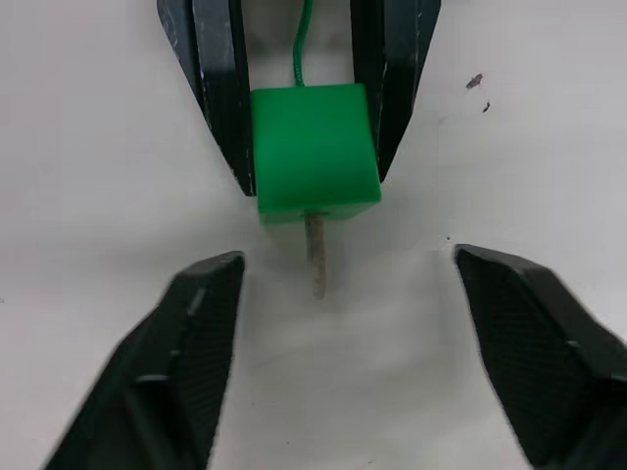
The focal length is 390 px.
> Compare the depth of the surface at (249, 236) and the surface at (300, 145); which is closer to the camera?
The surface at (300, 145).
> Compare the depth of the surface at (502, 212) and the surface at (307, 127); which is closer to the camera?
The surface at (307, 127).
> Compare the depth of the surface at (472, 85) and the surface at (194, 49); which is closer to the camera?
The surface at (194, 49).
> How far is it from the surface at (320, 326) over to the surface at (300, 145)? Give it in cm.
5.2 cm.
